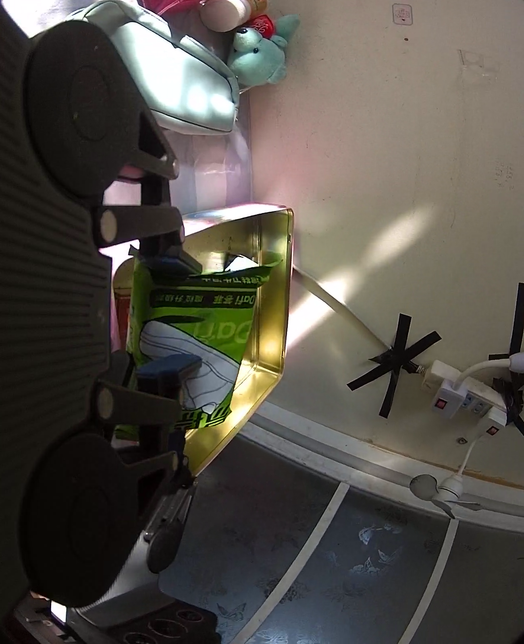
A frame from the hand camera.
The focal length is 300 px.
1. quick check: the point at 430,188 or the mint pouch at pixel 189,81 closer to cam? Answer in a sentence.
That would be the mint pouch at pixel 189,81.
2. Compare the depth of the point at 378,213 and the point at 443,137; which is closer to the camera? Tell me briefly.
The point at 443,137, it seems.
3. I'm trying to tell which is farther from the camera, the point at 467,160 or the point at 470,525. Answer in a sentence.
The point at 470,525 is more distant.
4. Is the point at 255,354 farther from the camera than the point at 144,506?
Yep
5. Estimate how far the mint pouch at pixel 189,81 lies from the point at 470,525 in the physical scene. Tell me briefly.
Roughly 0.895 meters.
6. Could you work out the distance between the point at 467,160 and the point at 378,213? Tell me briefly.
Best guess: 0.141 meters.
